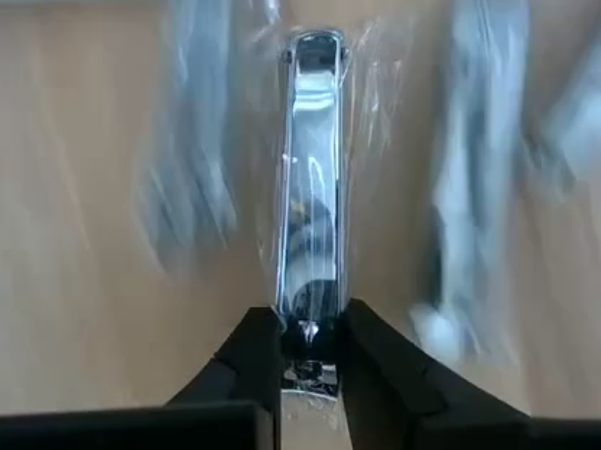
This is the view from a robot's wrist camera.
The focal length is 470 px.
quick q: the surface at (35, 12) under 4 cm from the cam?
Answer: No.
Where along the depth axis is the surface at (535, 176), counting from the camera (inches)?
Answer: 4.3
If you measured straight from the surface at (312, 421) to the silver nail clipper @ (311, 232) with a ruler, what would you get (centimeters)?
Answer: 4.5
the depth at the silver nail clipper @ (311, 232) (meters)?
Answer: 0.101
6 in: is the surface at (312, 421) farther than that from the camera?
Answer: No.
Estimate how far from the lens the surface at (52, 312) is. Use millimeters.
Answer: 102
